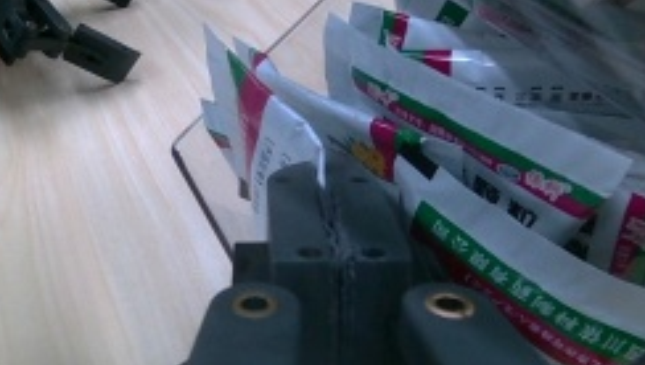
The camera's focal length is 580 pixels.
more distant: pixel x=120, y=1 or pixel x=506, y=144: Pixel x=120, y=1
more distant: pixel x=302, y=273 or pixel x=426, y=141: Pixel x=426, y=141
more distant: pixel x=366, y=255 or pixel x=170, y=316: Pixel x=170, y=316
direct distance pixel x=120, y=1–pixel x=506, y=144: 38.0 centimeters
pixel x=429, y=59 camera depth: 15.0 centimeters
